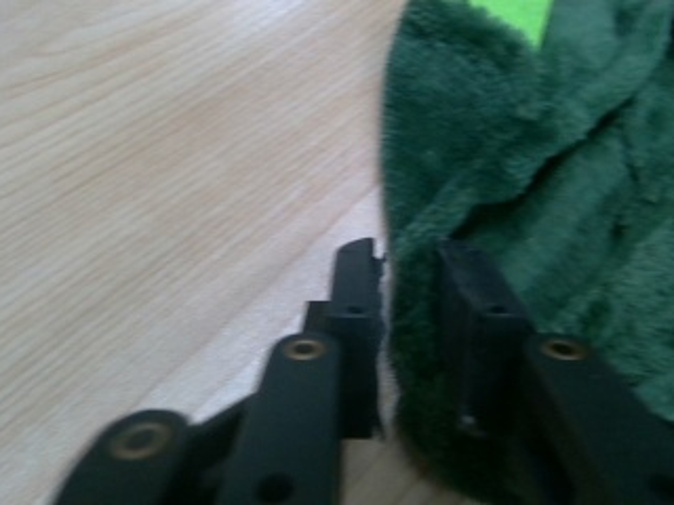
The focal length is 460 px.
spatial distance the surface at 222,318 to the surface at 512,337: 7.0 cm
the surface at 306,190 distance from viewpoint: 12.4 cm
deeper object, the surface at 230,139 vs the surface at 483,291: the surface at 230,139
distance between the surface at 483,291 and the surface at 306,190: 6.3 cm
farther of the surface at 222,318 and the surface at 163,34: the surface at 163,34
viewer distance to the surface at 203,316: 11.3 cm
